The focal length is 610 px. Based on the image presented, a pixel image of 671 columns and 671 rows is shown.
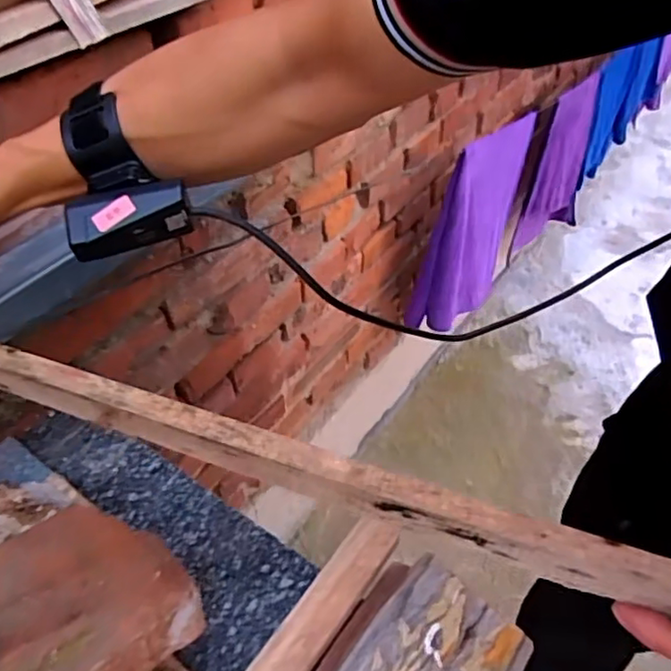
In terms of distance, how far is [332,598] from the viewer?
44.1cm

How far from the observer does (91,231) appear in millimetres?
322

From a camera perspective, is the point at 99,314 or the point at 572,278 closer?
the point at 99,314

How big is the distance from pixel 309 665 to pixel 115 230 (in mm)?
309

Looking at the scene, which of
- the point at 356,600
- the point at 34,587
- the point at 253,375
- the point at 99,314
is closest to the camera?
the point at 34,587

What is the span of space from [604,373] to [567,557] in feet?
4.90

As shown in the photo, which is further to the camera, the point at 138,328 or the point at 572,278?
the point at 572,278

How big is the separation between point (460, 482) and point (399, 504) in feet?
4.00

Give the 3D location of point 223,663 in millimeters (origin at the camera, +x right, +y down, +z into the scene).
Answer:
(-84, 238, 444)

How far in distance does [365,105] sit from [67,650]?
13.51 inches

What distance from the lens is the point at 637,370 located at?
169.5cm

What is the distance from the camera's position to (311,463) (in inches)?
11.90

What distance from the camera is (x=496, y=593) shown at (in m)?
1.25

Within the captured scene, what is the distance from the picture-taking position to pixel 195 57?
1.000ft

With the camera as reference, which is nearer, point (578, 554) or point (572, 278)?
point (578, 554)

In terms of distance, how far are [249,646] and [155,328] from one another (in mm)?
366

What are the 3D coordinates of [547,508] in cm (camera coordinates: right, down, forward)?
(45.1, 37.7, 141.3)

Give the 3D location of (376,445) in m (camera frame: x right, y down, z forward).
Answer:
(0.087, 0.262, 1.493)

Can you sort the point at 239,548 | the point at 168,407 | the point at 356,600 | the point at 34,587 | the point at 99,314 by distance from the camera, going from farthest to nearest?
the point at 99,314
the point at 239,548
the point at 356,600
the point at 34,587
the point at 168,407

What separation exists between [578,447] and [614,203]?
3.438 feet

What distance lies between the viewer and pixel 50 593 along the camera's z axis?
0.36 m

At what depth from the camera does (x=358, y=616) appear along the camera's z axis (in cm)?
43.4

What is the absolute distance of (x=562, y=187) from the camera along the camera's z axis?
58.59 inches
